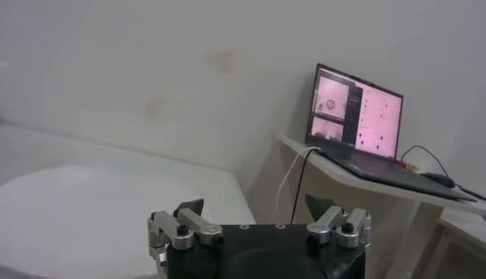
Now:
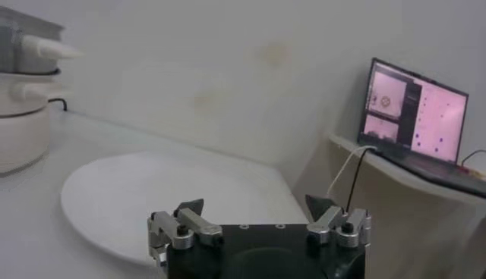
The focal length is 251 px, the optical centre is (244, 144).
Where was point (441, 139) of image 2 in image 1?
[381, 137]
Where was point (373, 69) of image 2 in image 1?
[319, 74]
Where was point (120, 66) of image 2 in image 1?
[60, 73]
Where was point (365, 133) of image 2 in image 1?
[313, 134]
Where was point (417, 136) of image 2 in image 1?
[360, 135]
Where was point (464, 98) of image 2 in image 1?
[399, 99]
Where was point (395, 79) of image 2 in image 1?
[338, 83]
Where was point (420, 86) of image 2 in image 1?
[361, 89]
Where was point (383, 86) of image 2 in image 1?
[327, 90]
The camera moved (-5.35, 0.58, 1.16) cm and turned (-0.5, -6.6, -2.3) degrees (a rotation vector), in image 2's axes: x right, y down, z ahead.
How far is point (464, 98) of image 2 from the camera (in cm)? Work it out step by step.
Same point in image 1: (399, 99)
Lens distortion: small
With the camera's turn undone = (399, 99) rotated by (0.5, 6.6, 2.3) degrees = (444, 100)
Disparity in x = 444 - 464 = -20 px
Pixels from centre = 444 - 244 = 200 px
Depth = (focal length * move right - pixels from centre * move ahead) / disparity = (251 * (-5.35) - 200 * 1.16) / (-20) = (-1342.85 - 232) / (-20) = -1574.85 / (-20) = 78.7 cm
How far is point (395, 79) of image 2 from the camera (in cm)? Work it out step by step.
Same point in image 1: (338, 83)
Lens distortion: small
With the camera's turn undone = (338, 83) rotated by (0.5, 6.6, 2.3) degrees = (375, 82)
Disparity in x = 375 - 395 = -20 px
Pixels from centre = 375 - 244 = 131 px
Depth = (focal length * move right - pixels from centre * move ahead) / disparity = (251 * (-5.35) - 131 * 1.16) / (-20) = (-1342.85 - 151.96) / (-20) = -1494.81 / (-20) = 74.7 cm
